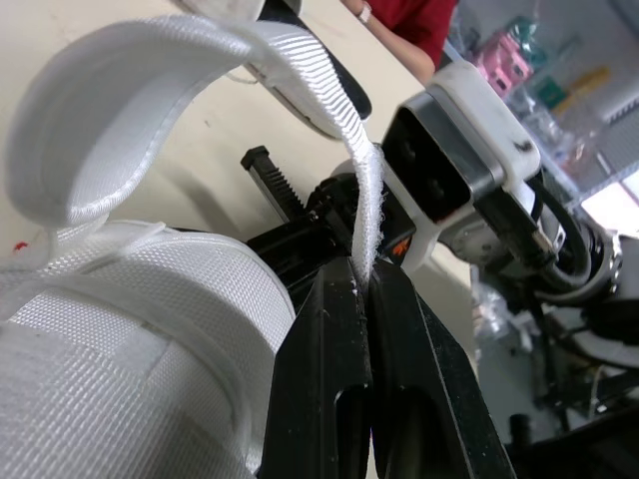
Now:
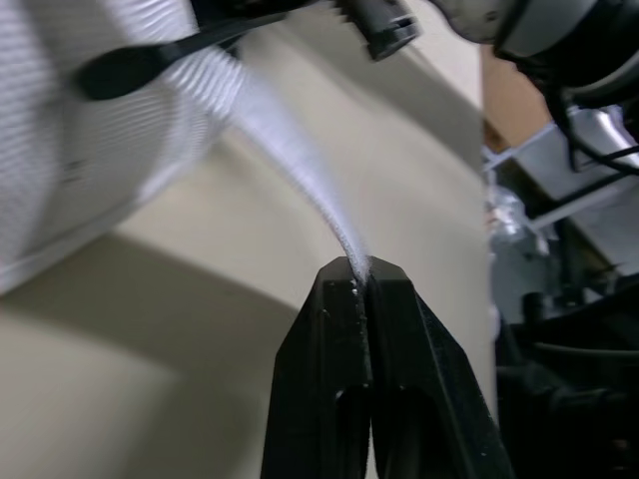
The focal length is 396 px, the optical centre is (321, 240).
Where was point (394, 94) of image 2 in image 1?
hidden
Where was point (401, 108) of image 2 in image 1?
hidden
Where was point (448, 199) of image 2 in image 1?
hidden
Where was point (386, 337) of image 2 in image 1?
on the gripper
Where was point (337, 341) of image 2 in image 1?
on the gripper
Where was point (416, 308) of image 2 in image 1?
on the gripper
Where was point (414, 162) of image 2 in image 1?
hidden
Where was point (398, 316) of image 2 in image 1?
on the gripper
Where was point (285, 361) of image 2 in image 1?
on the gripper
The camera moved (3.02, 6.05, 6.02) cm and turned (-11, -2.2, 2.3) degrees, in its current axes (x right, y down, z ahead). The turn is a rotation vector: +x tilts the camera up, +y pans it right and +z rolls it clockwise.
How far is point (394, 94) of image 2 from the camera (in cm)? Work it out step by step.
Same point in image 1: hidden, so can't triangulate
Depth ~ 22.8 cm
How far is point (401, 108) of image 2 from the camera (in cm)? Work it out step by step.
Same point in image 1: hidden, so can't triangulate
Depth ~ 22.6 cm
